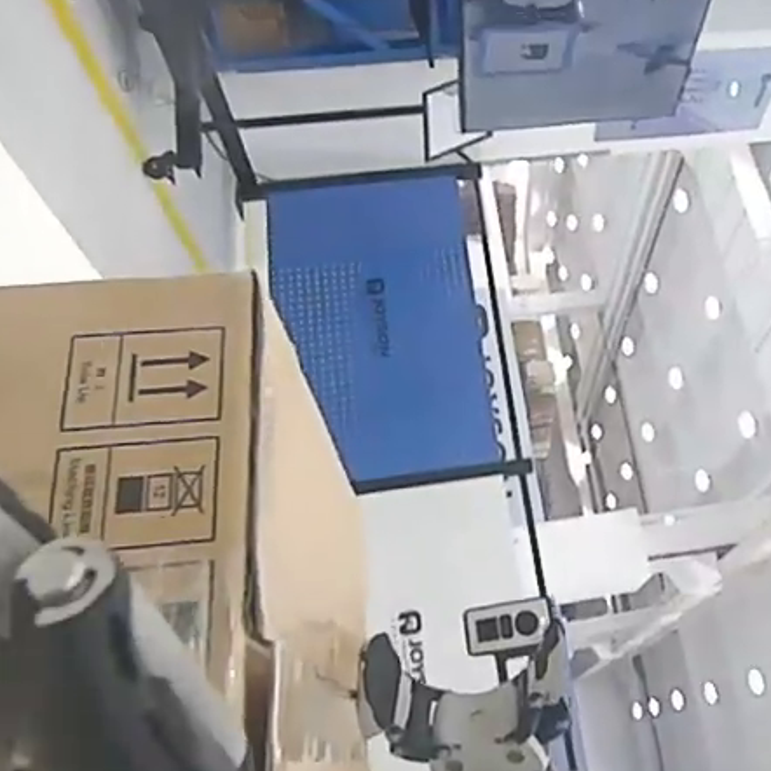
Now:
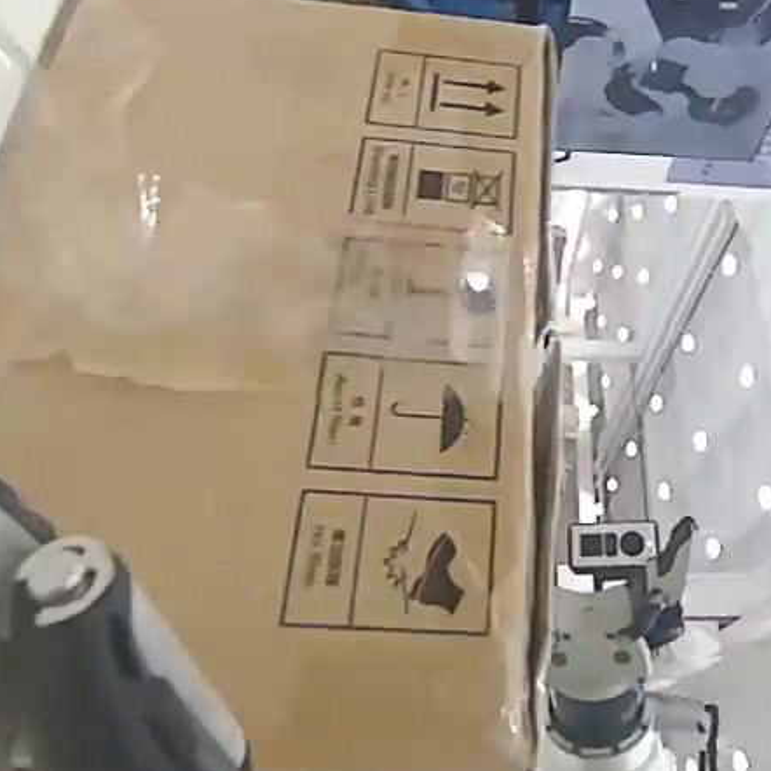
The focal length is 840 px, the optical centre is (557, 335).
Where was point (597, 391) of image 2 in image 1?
[568, 342]
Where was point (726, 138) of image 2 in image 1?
[646, 92]
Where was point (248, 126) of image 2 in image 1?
out of view
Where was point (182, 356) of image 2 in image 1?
out of view
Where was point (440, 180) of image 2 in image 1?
[138, 495]
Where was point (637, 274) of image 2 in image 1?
[592, 222]
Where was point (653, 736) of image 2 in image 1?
out of view
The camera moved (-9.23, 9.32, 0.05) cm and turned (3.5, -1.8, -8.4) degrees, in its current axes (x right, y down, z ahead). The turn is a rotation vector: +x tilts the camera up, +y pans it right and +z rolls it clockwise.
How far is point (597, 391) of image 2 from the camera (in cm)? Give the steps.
In image 1: (568, 342)
Lens distortion: small
Without the rotation = (568, 342) rotated by (-3.5, 1.8, 8.4) degrees = (589, 397)
Disparity in x = 589 - 597 = -8 px, too small to triangulate
Estimated depth: about 610.0 cm
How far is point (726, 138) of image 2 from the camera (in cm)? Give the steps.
In image 1: (646, 92)
Lens distortion: small
Without the rotation = (646, 92) rotated by (-3.5, 1.8, 8.4) degrees = (702, 163)
Disparity in y = 163 - 138 = 25 px
Pixels from centre = 163 - 335 = -172 px
Depth = (focal length * move down - pixels from centre * move ahead) / disparity = (840 * 9.32 - (-172) * 0.05) / 25 = (7828.8 - (-8.6)) / 25 = 7837.4 / 25 = 313.5 cm
